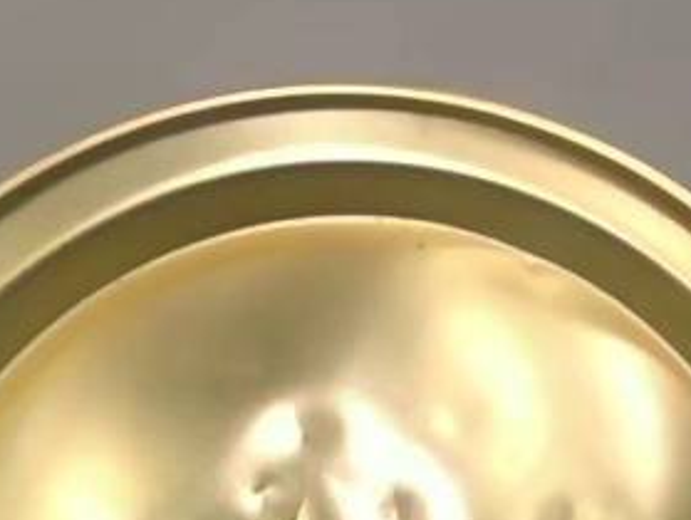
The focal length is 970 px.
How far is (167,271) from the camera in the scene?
15.8 cm

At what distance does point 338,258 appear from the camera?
156 millimetres

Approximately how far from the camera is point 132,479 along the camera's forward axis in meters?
0.147

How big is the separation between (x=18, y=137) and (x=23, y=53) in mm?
25

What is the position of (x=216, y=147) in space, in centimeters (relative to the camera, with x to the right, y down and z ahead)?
(-2.0, -1.7, 15.7)

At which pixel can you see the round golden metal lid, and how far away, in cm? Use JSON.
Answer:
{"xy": [407, 342], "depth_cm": 15.1}

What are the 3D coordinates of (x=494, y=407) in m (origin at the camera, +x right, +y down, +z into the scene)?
(0.023, 0.023, 0.147)

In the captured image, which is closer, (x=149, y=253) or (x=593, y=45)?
(x=149, y=253)

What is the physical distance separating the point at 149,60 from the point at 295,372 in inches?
6.42

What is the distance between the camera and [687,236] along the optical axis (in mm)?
147

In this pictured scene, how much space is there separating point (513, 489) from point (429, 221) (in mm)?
45

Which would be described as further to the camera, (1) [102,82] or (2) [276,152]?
(1) [102,82]

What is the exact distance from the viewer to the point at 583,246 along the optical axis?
15.1cm

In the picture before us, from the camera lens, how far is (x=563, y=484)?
0.142 meters

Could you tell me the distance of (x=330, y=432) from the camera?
0.485 ft

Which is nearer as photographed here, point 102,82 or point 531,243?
point 531,243

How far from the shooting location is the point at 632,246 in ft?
0.483
